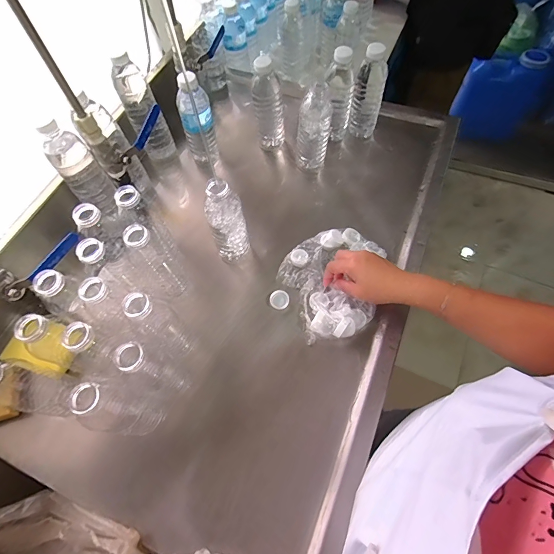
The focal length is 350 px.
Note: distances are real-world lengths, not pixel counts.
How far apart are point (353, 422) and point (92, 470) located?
367 mm

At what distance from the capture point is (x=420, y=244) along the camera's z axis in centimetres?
60.3

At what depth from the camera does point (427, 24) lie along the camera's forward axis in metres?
0.90

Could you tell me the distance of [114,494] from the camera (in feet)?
1.51

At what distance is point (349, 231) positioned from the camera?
0.61 metres

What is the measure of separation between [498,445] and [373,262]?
308mm

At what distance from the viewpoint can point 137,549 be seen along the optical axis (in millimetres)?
422

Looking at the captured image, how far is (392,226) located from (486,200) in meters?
1.38

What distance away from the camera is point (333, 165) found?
711mm

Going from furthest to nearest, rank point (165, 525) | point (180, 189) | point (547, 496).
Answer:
point (180, 189) → point (165, 525) → point (547, 496)

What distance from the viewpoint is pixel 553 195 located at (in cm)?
168.6

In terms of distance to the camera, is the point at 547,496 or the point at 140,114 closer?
the point at 547,496

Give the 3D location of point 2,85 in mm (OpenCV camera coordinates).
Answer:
(-407, -283, 512)

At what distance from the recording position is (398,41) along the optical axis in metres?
1.01

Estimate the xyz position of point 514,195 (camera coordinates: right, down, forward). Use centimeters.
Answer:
(116.6, -40.0, 169.7)

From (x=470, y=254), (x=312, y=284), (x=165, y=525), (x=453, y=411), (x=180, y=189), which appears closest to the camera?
(x=453, y=411)

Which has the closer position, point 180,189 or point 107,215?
point 107,215

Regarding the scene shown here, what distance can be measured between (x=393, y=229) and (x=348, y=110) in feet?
0.86

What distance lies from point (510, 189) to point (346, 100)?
1446mm

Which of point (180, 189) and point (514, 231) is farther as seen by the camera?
point (514, 231)

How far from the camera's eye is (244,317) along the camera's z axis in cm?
59.3

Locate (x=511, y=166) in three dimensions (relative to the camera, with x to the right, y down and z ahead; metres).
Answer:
(1.332, -0.625, 1.961)

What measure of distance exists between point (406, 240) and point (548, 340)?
26.9 cm
